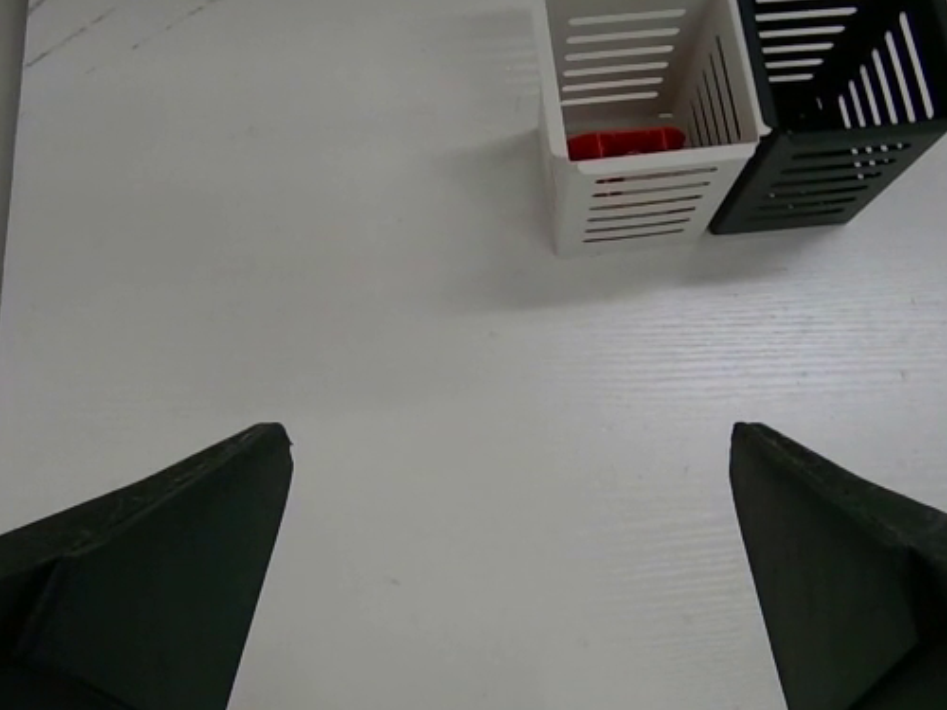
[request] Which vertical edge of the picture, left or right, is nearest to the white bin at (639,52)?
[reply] right
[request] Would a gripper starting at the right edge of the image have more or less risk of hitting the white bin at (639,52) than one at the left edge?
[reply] more
